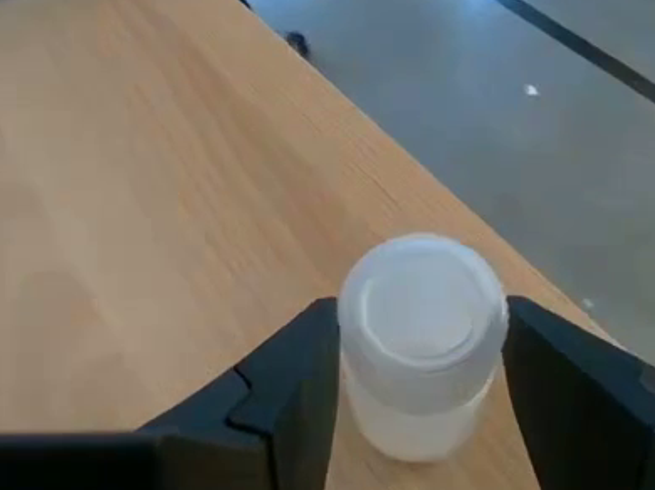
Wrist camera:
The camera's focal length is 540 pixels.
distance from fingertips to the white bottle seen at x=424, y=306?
1.3 centimeters
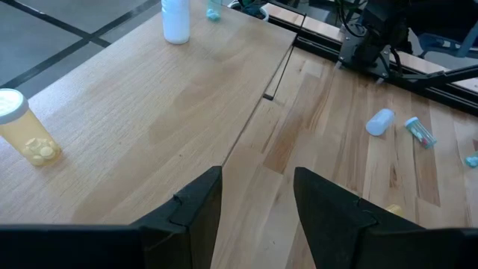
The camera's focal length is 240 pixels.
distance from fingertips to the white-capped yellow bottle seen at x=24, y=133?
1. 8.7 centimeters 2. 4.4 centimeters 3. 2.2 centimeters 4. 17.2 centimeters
4. 17.2 centimeters
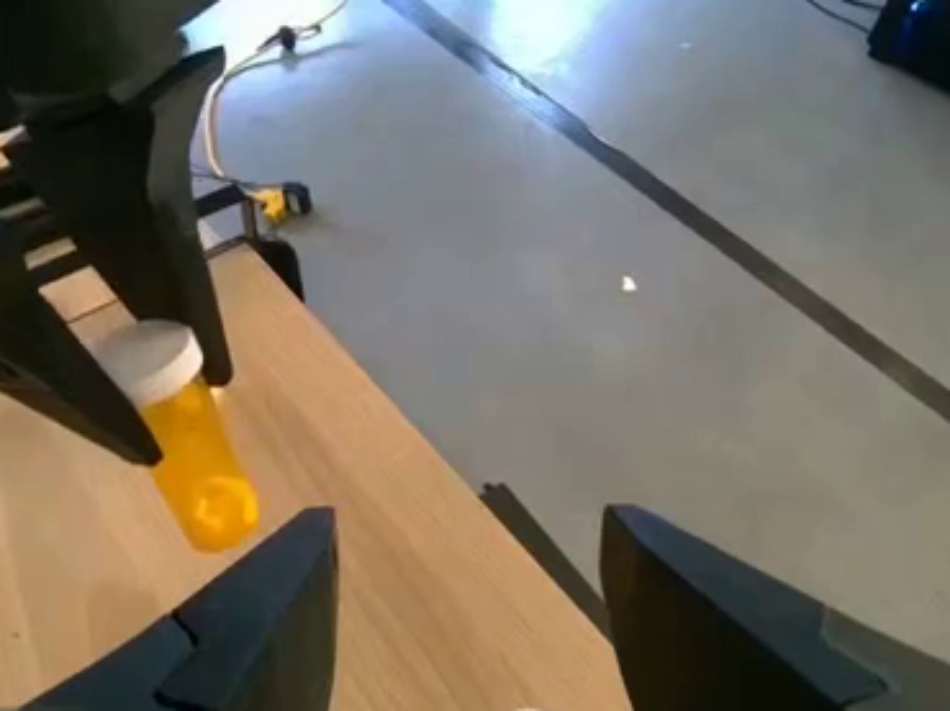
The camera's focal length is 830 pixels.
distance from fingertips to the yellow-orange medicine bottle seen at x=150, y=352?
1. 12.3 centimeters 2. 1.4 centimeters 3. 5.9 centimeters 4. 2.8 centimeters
1. 12.3 centimeters
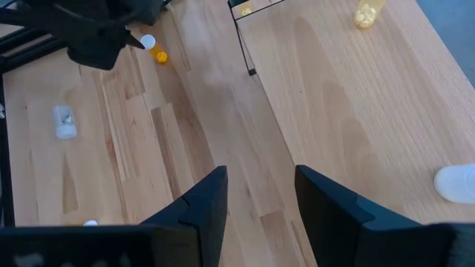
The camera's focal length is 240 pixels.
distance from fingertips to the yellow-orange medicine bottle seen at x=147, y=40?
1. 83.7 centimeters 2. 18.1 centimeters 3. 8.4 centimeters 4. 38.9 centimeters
4. 38.9 centimeters
